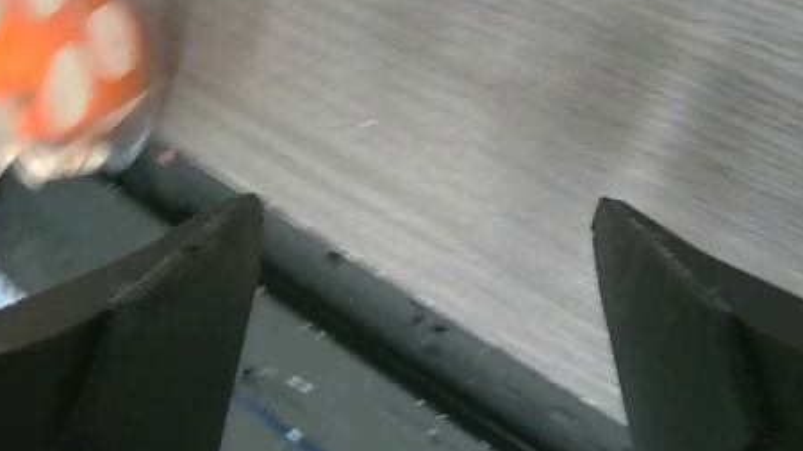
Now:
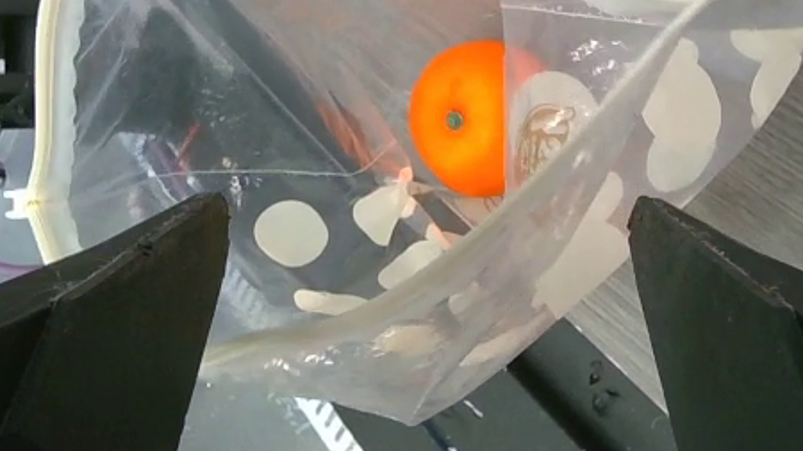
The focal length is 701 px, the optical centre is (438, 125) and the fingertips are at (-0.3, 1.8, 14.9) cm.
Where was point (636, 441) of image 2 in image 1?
[472, 371]
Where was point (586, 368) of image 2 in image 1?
[406, 309]
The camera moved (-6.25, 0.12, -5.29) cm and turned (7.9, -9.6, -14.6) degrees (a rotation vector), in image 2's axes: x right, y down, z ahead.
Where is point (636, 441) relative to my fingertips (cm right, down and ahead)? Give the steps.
Same point in image 1: (472, 371)
Lens distortion: small
Without the rotation = (472, 371) rotated by (-7.9, 9.6, 14.6) degrees = (515, 506)
Disparity in x = 515 - 636 = -121 px
Pixels from centre = 515 - 438 = 77 px
Depth = (focal length · move right - pixels from centre · move ahead) / disparity = (701 · (-6.25) - 77 · (-5.29)) / (-121) = (-4381.25 - (-407.33)) / (-121) = -3973.92 / (-121) = 32.8 cm
Right of the camera ≈ 9.4 cm
Down from the camera ≈ 14.9 cm
Offset = (right, down, depth) - fingertips = (9.4, 14.9, 32.8) - (-0.3, 1.8, 14.9) = (9.7, 13.1, 17.9) cm
Would closing now pinch that exact spot? no
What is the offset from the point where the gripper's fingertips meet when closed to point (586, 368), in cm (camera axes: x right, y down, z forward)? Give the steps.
Same point in image 1: (406, 309)
Lens distortion: small
Without the rotation = (406, 309) rotated by (-7.9, 9.6, 14.6) degrees = (464, 417)
Disparity in x = 464 - 586 = -122 px
Pixels from centre = 464 - 438 = 26 px
Depth = (focal length · move right - pixels from centre · move ahead) / disparity = (701 · (-6.25) - 26 · (-5.29)) / (-122) = (-4381.25 - (-137.54)) / (-122) = -4243.71 / (-122) = 34.8 cm
Right of the camera = (x - centre x) · depth / focal length = (586 - 438) · 34.8 / 701 = 7.3 cm
Down from the camera = (y - centre y) · depth / focal length = (368 - 125) · 34.8 / 701 = 12.1 cm
Offset = (right, down, depth) - fingertips = (7.3, 12.1, 34.8) - (-0.3, 1.8, 14.9) = (7.6, 10.3, 19.9) cm
Would closing now pinch that exact spot? no
